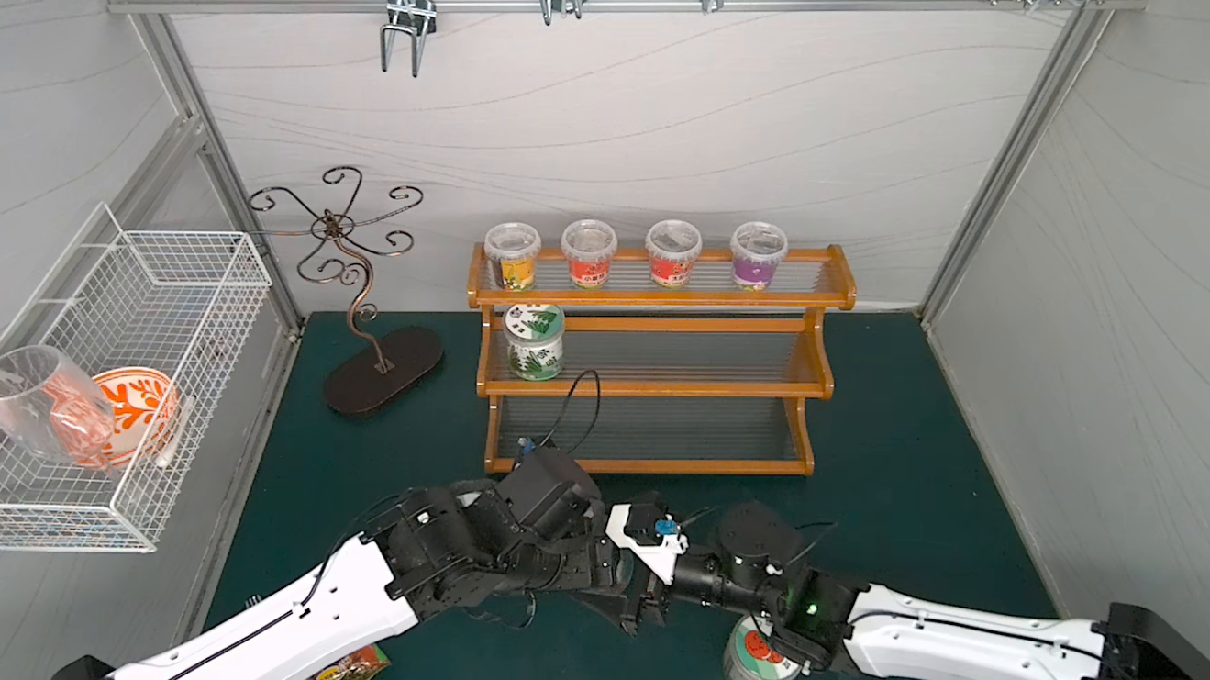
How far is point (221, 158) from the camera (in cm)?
100.0
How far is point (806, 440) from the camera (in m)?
1.025
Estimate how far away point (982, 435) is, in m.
1.143
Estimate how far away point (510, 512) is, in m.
0.514
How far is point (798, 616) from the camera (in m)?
0.612
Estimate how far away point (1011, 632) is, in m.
0.506
